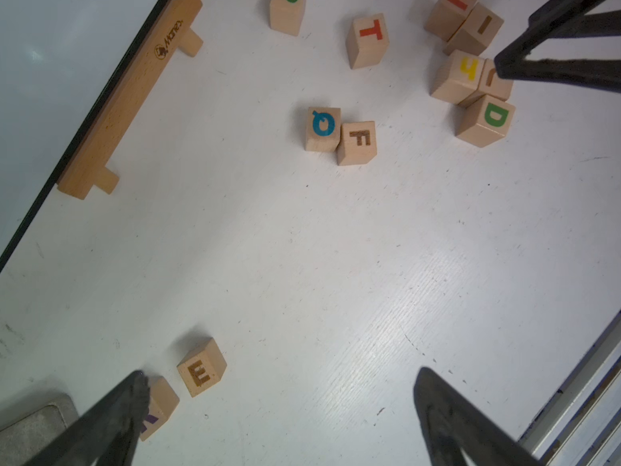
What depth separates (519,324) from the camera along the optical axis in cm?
29.1

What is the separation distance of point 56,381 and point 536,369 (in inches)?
18.80

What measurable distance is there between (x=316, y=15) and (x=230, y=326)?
0.310 meters

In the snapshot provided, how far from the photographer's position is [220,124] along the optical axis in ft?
0.873

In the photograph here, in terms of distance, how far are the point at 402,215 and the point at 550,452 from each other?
0.851 ft

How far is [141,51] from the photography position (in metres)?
0.203

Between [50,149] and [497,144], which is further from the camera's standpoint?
[497,144]

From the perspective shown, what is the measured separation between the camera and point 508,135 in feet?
0.966

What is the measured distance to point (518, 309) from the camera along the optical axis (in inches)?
11.45

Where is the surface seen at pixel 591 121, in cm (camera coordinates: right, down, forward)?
(28.2, -10.6, 30.3)

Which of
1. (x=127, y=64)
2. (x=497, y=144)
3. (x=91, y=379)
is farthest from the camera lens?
(x=497, y=144)

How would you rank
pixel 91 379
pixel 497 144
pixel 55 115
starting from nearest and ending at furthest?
pixel 55 115 → pixel 91 379 → pixel 497 144

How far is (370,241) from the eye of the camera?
0.912 feet

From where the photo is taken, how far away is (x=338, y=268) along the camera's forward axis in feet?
0.899

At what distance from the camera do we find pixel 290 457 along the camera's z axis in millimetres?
264

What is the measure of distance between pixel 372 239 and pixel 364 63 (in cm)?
16.5

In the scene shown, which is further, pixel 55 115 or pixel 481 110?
pixel 481 110

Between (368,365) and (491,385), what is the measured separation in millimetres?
122

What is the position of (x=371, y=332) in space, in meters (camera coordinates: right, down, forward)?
(0.058, 0.092, 0.275)

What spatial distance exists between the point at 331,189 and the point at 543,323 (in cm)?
24.5

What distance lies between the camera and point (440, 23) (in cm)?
27.9

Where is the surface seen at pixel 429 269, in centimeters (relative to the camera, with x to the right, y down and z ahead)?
(11.7, 3.5, 28.3)

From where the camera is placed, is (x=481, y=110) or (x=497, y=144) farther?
(x=497, y=144)
